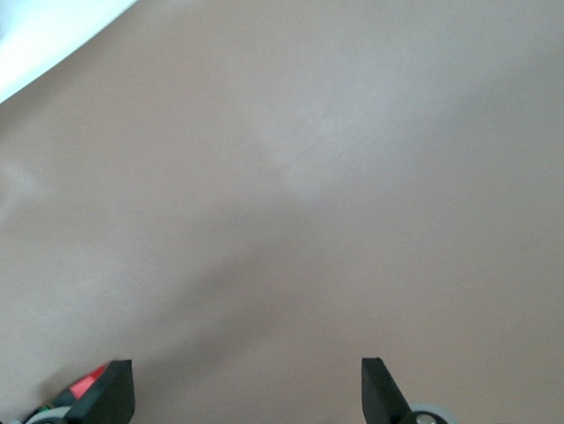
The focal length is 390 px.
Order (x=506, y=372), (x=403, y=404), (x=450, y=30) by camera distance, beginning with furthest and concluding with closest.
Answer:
(x=506, y=372) → (x=450, y=30) → (x=403, y=404)

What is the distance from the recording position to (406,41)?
1.640 ft

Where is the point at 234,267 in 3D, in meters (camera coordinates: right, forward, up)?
(-0.066, 0.532, -0.077)

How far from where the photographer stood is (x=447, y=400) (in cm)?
54.3

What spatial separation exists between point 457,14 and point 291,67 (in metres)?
0.217

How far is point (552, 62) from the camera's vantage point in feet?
1.638

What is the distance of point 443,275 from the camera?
52.7cm

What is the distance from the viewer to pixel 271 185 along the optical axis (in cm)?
52.0

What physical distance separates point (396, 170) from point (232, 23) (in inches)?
11.20

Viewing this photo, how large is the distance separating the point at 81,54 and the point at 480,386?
0.706m

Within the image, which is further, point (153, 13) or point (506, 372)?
point (506, 372)

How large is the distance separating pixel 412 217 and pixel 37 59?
1.763 feet

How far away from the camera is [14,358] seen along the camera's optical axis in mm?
551

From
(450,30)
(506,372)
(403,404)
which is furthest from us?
(506,372)

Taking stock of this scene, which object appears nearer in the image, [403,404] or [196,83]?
[403,404]

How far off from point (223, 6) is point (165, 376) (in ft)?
1.675

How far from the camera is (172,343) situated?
54.4 centimetres

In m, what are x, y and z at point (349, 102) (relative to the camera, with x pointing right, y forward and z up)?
(0.087, 0.508, 0.141)

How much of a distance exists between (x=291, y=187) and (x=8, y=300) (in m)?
0.438

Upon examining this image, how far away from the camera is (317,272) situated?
1.740 ft

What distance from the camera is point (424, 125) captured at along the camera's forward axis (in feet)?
1.671

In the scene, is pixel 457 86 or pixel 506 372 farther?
pixel 506 372

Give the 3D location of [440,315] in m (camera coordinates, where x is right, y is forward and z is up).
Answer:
(0.217, 0.532, -0.143)
